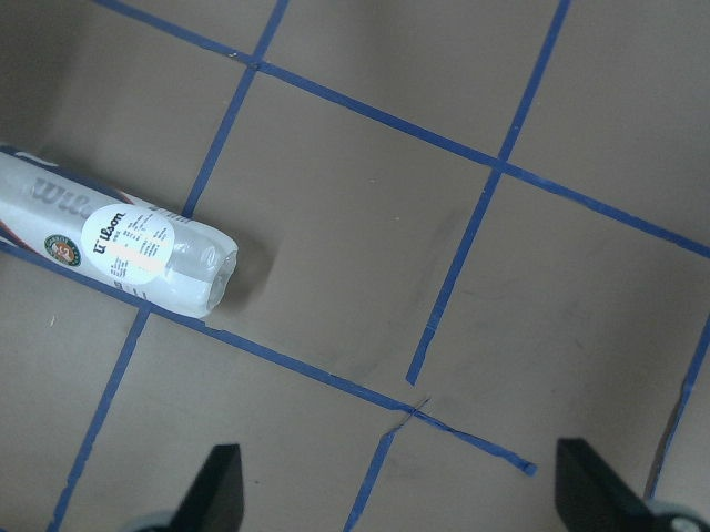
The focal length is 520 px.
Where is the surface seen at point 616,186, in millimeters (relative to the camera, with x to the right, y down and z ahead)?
(238, -75, 472)

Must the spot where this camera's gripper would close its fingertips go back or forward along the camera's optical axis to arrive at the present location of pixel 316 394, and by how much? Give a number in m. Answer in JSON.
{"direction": "forward", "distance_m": 0.302}

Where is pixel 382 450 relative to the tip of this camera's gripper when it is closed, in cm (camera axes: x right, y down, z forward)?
(1.1, 10.6, 30.2)

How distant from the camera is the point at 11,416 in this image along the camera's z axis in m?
0.46

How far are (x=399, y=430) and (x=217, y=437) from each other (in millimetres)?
163

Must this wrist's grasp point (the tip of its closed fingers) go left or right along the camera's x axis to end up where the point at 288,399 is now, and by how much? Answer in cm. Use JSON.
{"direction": "left", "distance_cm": 7.3}

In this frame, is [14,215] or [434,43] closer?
[14,215]

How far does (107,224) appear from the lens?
0.39 meters

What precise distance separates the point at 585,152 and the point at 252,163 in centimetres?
30.5

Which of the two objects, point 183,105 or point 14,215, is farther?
point 183,105

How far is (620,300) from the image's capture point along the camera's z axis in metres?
0.47

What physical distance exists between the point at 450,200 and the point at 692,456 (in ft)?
1.05

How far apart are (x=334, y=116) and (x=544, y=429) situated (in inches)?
13.45

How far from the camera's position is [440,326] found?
466 mm

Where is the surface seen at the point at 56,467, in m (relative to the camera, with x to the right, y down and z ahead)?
(-0.267, 0.178, 0.456)

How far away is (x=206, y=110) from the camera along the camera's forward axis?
46.7 cm

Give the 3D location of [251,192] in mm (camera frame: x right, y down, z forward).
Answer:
(-95, -69, 466)

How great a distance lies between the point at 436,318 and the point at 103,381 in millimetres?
303

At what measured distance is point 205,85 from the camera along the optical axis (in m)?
0.47

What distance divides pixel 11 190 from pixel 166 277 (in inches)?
5.32

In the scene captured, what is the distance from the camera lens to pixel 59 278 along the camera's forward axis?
1.512ft

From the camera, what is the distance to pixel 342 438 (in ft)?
1.51

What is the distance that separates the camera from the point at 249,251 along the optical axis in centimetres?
46.5

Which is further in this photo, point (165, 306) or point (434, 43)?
point (434, 43)

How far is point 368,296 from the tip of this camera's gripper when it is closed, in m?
0.31
